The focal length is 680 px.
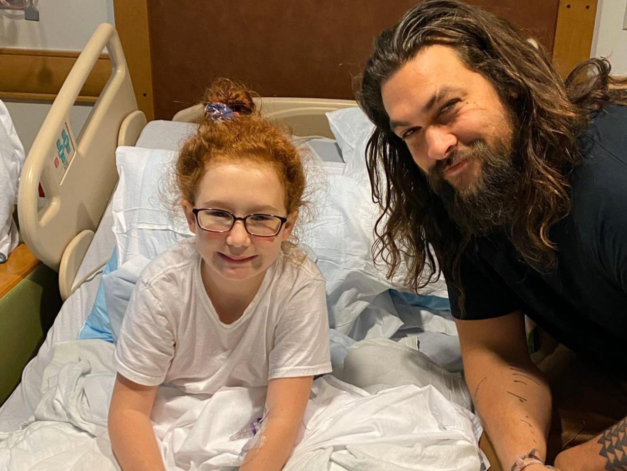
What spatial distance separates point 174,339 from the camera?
4.20ft

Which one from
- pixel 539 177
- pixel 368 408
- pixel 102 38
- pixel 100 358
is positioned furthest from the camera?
pixel 102 38

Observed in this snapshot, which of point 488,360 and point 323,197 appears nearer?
point 488,360

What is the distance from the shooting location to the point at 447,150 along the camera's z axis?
1.09 metres

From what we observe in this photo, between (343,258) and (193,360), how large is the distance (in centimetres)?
56

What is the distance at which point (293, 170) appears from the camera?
1.23 meters

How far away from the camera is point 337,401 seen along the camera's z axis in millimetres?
1355

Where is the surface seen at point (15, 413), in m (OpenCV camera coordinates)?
(-0.66, 0.39, 1.53)

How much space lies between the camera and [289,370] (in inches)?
50.1

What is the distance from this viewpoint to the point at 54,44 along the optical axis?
2602 mm

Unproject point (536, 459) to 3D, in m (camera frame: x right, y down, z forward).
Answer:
(0.39, 0.39, 1.17)

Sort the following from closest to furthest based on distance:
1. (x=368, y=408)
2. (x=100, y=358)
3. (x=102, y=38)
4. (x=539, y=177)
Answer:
1. (x=539, y=177)
2. (x=368, y=408)
3. (x=100, y=358)
4. (x=102, y=38)

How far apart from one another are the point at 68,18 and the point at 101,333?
1411 mm

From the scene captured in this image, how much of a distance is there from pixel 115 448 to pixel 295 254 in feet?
1.59

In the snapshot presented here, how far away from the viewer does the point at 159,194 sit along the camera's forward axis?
6.08 feet

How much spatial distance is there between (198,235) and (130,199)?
83cm

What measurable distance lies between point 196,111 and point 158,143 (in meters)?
0.27

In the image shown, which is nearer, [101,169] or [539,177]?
[539,177]

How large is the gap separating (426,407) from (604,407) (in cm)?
38

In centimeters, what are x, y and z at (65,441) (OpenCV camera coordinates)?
(-47, 39, 131)

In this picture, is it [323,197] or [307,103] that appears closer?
[323,197]

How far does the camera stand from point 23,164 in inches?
77.5

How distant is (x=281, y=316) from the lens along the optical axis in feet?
4.23
